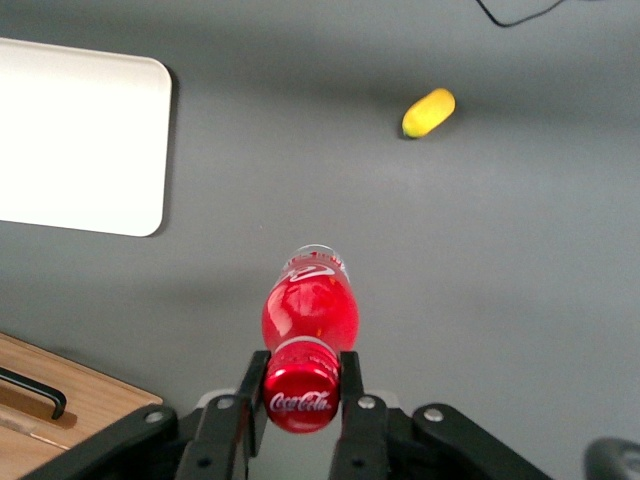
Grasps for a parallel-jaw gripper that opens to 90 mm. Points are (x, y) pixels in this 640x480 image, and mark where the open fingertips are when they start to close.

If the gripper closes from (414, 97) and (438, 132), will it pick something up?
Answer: Yes

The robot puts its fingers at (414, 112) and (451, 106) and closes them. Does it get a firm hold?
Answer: No

